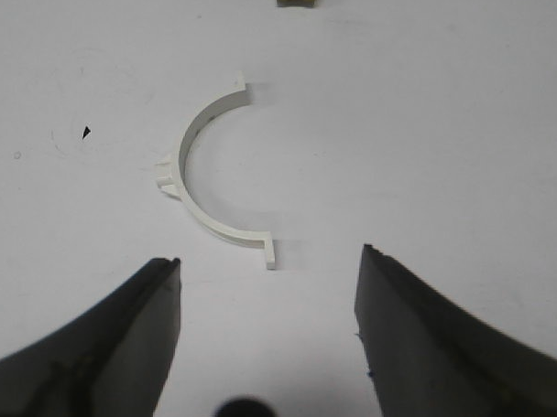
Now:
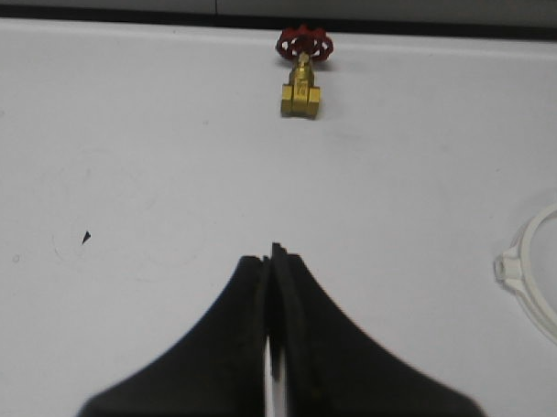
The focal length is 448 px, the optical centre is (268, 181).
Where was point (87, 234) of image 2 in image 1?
[87, 130]
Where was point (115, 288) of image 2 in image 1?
[119, 179]
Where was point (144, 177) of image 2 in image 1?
[139, 73]
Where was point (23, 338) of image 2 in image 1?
[31, 228]
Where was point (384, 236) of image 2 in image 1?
[387, 118]
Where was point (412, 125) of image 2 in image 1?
[415, 8]
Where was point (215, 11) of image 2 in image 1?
out of view
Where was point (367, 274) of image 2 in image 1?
[370, 155]
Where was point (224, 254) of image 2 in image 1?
[225, 143]
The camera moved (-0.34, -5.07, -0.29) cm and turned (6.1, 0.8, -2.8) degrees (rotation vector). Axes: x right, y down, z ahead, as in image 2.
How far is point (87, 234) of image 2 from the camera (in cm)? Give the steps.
Match in image 1: (87, 130)
Lens distortion: small
Corrected for the turn = (87, 130) rotated by (-6.1, -0.8, 2.8) degrees = (83, 169)
Disparity in y = 169 - 234 = -65 px
Pixels from centre = 169 - 181 = -12 px
Depth = (focal length * move down - pixels from centre * move ahead) / disparity = (448 * (-5.07) - (-12) * (-0.29)) / (-65) = (-2271.36 - 3.48) / (-65) = -2274.84 / (-65) = 35.0 cm
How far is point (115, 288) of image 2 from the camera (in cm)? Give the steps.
Match in image 1: (119, 179)
Lens distortion: small
Corrected for the turn = (119, 179) rotated by (-6.1, -0.8, 2.8) degrees = (110, 219)
Disparity in y = 219 - 288 = -69 px
Pixels from centre = 219 - 181 = 38 px
Depth = (focal length * move down - pixels from centre * move ahead) / disparity = (448 * (-5.07) - 38 * (-0.29)) / (-69) = (-2271.36 - (-11.02)) / (-69) = -2260.34 / (-69) = 32.8 cm
